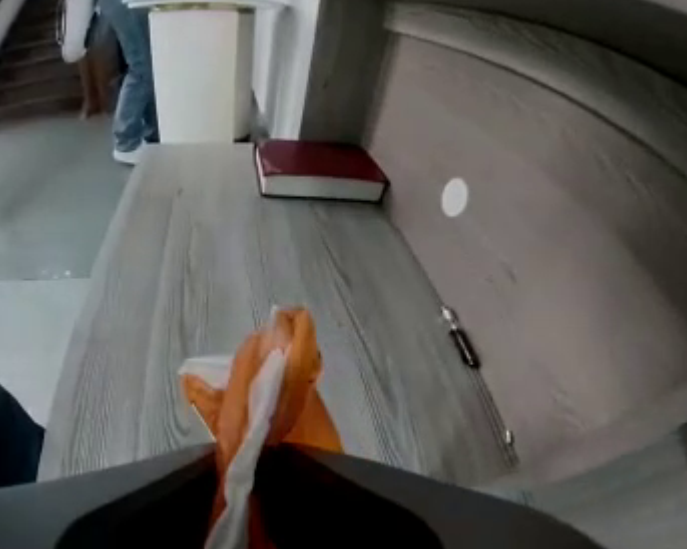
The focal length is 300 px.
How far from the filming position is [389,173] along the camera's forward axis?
1.768 feet

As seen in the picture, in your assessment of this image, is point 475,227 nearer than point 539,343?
No

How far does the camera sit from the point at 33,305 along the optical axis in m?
0.616

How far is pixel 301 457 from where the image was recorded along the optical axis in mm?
78

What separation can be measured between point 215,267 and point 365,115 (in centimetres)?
44.3

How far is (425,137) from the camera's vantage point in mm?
442

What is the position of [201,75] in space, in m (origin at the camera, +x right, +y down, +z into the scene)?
(-0.439, -0.693, 0.854)

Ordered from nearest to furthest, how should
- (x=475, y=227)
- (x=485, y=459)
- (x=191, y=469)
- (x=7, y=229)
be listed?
(x=191, y=469)
(x=485, y=459)
(x=475, y=227)
(x=7, y=229)

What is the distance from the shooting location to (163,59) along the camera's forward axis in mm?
760

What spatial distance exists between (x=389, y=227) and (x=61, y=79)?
300.9 cm

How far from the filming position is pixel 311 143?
1.905ft

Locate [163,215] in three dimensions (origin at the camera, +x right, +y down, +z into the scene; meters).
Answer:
(-0.261, -0.094, 0.391)

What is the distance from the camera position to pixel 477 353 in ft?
1.173

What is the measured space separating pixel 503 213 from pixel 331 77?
402 mm

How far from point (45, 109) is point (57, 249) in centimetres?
202.1

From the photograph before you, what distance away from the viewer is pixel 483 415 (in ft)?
1.014

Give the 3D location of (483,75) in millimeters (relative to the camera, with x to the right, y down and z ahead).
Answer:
(174, -232, 328)

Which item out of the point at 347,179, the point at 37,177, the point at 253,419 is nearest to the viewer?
the point at 253,419

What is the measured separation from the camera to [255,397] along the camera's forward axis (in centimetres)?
9.0

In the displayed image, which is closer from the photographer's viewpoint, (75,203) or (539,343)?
(539,343)

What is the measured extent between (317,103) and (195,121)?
675mm

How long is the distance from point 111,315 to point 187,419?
150 mm
